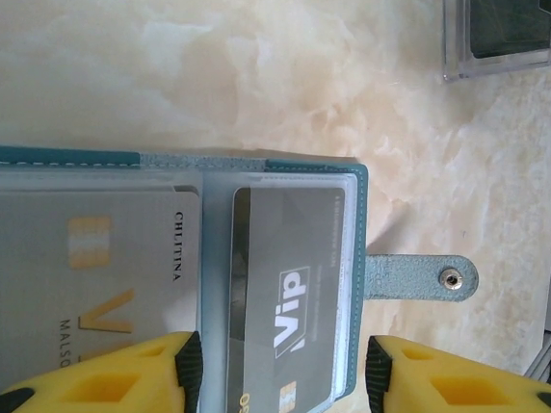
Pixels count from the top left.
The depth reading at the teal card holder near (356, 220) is 6.1 inches.
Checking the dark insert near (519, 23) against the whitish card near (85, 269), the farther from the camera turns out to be the dark insert.
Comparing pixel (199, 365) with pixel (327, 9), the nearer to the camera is pixel (199, 365).
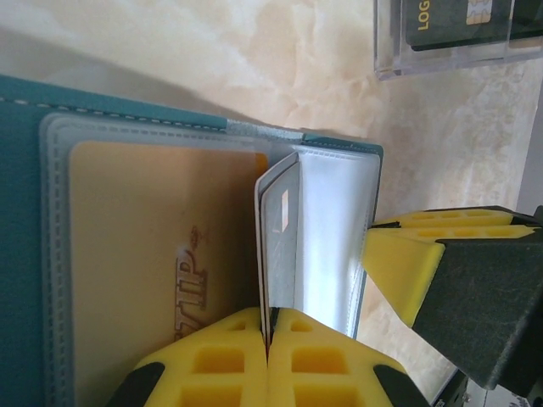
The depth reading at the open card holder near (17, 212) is 2.4 inches.
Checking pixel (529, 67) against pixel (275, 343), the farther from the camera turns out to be pixel (529, 67).
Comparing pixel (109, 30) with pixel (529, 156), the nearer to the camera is pixel (109, 30).
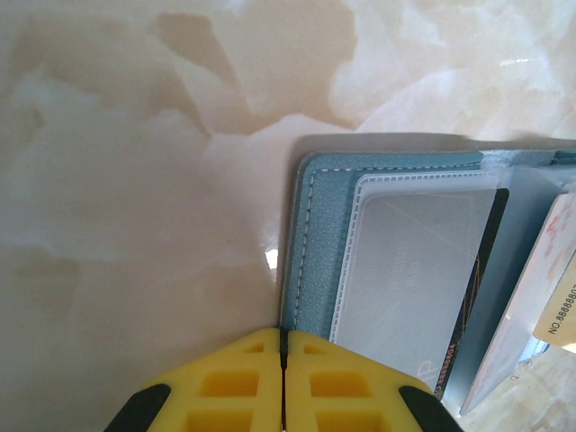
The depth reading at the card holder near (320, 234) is 3.3 inches.
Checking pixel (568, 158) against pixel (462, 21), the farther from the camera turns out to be pixel (568, 158).
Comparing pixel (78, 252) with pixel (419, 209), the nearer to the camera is pixel (78, 252).
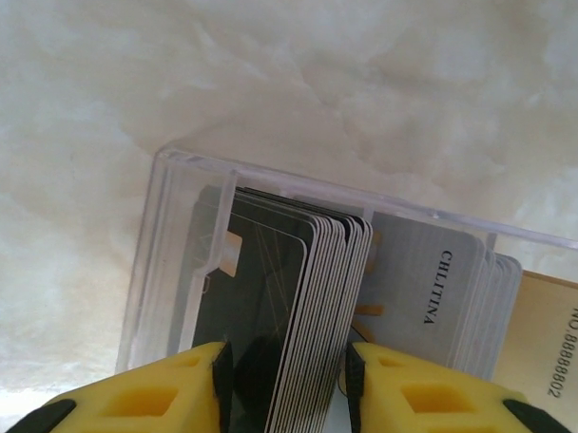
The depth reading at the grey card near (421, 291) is 3.3 inches.
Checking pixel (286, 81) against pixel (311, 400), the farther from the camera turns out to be pixel (286, 81).
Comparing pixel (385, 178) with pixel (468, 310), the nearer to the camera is pixel (468, 310).
